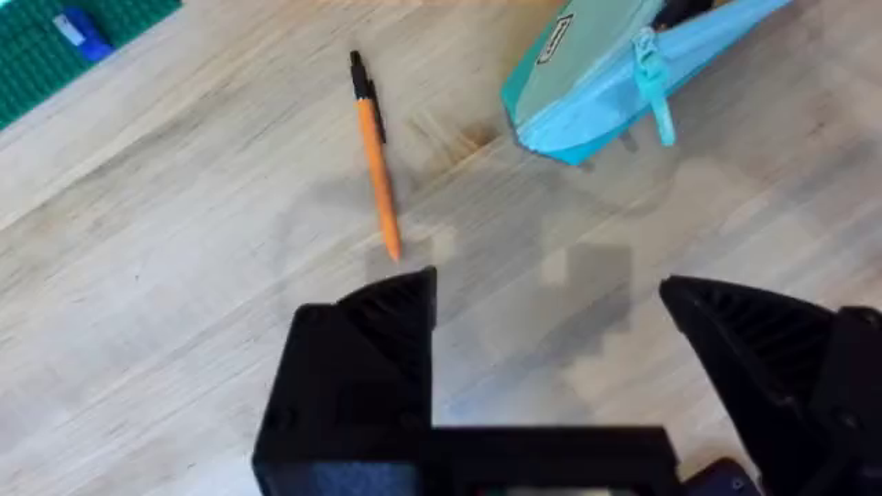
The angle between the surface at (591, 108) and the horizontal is 72 deg.
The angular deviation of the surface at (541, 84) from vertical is 21 deg.
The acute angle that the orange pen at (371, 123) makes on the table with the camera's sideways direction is 80 deg.
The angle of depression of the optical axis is 88 deg.
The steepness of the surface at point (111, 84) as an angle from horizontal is 0 deg.
